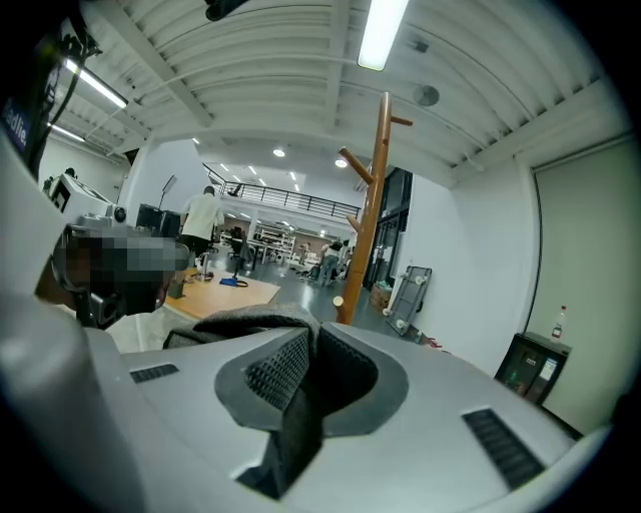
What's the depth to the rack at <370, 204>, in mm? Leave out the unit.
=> 292
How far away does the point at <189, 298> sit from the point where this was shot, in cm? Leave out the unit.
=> 81
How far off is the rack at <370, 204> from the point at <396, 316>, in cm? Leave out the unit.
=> 267
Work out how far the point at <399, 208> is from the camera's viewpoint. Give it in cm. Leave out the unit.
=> 378
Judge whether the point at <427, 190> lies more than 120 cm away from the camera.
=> Yep
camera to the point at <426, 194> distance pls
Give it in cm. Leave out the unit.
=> 236
